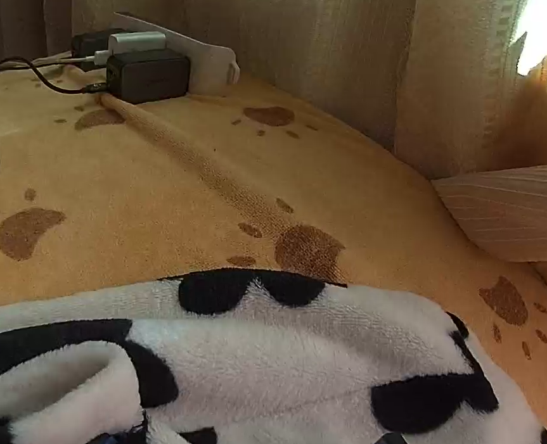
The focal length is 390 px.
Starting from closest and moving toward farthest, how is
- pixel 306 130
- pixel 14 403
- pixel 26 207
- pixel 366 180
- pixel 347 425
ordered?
pixel 14 403, pixel 347 425, pixel 26 207, pixel 366 180, pixel 306 130

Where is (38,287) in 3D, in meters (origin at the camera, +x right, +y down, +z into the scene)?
(-0.109, 0.025, 0.157)

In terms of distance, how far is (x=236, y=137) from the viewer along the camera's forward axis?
29.3 centimetres

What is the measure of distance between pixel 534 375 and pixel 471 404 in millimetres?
91

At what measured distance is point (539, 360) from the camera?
0.184 meters

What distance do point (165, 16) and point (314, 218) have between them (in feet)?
1.386

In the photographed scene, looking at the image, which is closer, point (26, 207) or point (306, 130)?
point (26, 207)

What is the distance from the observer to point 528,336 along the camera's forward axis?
0.197 metres

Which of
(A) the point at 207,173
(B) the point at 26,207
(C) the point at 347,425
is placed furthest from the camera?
(A) the point at 207,173

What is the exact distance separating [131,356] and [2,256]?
0.117 m

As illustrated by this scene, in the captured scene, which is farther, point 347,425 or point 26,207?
point 26,207

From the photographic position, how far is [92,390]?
0.291 feet

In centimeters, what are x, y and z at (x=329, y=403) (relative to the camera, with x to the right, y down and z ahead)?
(2.0, 6.1, 12.2)

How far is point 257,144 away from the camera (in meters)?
0.289

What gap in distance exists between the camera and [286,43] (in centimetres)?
35.5

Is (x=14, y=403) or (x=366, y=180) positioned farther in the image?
(x=366, y=180)

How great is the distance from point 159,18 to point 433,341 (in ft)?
1.757

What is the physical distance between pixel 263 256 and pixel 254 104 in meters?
0.195

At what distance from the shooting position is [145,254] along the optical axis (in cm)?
18.4

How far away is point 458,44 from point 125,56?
0.858 ft

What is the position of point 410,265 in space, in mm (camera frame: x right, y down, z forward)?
(79, 22, 216)

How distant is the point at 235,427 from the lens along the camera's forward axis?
0.109 metres

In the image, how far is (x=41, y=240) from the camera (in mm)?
181
